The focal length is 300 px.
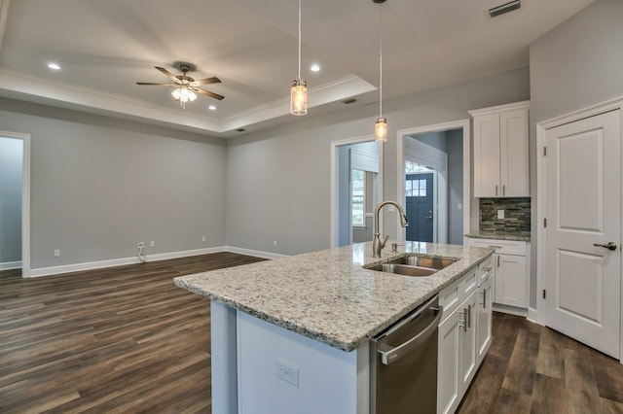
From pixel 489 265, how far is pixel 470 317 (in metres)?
0.70

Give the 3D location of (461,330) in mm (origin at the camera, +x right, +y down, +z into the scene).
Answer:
(888, 733, 1769)

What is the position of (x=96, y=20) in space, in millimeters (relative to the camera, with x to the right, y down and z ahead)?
(-2285, -1984, 3188)

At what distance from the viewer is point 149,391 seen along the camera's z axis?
2.05m

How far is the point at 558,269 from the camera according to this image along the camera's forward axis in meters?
3.00

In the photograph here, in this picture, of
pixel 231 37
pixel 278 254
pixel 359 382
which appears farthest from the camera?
pixel 278 254

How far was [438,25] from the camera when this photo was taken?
2.88 meters

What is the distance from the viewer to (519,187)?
11.5 ft

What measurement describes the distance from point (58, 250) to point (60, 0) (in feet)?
13.8

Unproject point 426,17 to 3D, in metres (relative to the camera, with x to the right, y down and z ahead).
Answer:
(1.07, -1.75, 2.77)

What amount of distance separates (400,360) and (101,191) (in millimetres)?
6460

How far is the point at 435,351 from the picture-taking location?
1384mm

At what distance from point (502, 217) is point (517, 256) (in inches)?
25.4

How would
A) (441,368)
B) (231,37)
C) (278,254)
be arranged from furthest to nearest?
(278,254), (231,37), (441,368)

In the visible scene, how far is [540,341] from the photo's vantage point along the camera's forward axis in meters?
2.80

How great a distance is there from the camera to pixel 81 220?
5.54m

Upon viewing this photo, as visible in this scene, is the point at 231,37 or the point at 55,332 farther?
the point at 231,37

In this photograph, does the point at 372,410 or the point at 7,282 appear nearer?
the point at 372,410

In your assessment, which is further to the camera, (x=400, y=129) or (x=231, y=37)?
(x=400, y=129)

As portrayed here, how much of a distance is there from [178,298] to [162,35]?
323 cm

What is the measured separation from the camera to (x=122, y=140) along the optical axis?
6031 mm

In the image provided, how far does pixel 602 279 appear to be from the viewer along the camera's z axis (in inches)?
101

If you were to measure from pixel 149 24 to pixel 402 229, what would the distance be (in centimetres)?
420
